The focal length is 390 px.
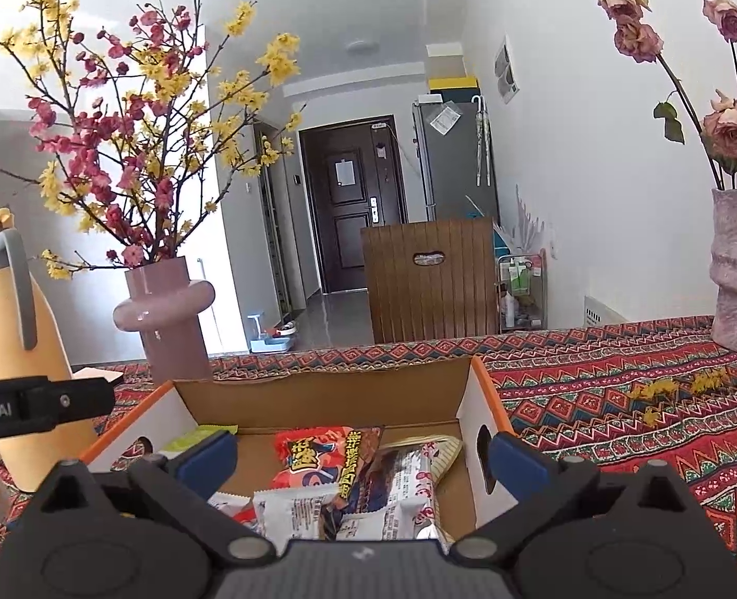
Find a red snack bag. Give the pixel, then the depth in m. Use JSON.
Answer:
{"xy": [322, 457], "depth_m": 0.275}

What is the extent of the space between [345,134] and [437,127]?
76.73 inches

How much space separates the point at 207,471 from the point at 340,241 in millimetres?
4704

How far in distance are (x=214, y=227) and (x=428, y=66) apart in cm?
250.8

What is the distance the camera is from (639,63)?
0.683m

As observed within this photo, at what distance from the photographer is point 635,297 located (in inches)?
38.13

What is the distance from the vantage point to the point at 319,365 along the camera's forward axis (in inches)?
22.25

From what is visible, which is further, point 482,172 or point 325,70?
point 325,70

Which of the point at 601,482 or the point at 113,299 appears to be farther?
the point at 113,299

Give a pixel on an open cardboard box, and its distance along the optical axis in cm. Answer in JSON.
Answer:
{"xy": [322, 399], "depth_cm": 36.3}

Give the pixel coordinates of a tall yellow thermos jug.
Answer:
(4, 342)

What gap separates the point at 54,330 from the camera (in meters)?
0.330

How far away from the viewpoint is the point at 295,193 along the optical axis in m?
4.194

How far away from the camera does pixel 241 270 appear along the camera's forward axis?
2863 millimetres

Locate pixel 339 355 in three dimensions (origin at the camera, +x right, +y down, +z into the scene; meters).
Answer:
(-0.044, 0.086, 0.590)

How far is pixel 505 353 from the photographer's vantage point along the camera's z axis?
1.695 feet

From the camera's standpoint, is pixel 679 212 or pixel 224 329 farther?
pixel 224 329

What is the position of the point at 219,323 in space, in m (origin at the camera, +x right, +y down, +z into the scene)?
(-1.134, 0.168, 2.814)

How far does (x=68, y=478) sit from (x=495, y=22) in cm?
256.9

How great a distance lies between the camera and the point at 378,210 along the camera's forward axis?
463.1 cm
